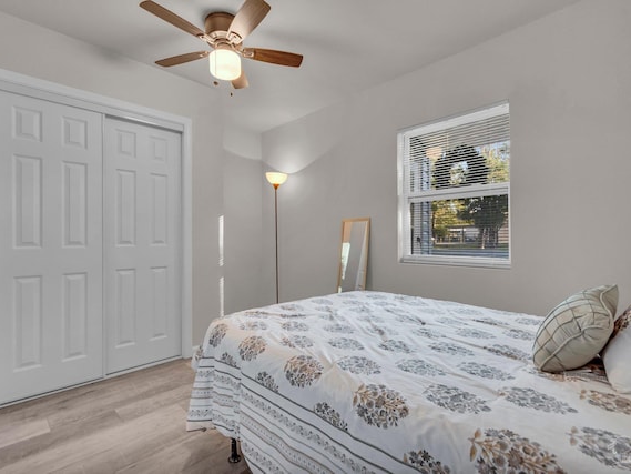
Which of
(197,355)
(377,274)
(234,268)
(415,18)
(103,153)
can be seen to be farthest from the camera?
(234,268)

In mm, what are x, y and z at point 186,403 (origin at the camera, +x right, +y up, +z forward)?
(-884, -1143, 2252)

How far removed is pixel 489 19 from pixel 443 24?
30cm

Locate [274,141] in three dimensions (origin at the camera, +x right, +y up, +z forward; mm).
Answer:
(-555, 1289, 4433)

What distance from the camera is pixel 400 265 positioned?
3058 mm

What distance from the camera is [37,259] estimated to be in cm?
233

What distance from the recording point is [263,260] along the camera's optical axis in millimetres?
4596

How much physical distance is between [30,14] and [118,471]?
113 inches

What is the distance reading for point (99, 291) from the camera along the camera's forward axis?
8.60 ft

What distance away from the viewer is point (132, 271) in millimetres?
2831

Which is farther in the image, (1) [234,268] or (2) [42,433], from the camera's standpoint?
(1) [234,268]

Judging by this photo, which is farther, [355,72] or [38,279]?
[355,72]

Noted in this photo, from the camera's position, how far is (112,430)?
76.0 inches

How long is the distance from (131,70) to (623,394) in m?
3.58

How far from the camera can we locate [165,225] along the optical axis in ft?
9.94

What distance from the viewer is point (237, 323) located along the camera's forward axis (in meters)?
1.69

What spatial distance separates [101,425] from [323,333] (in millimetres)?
1558

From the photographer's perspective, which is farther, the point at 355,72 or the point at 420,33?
the point at 355,72

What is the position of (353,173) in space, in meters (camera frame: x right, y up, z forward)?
(0.40, 0.66, 3.45)

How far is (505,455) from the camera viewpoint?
0.72 meters

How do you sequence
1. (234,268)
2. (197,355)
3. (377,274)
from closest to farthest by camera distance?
(197,355) → (377,274) → (234,268)

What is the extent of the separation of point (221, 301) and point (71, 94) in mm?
2213

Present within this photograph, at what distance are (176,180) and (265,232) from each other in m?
1.66
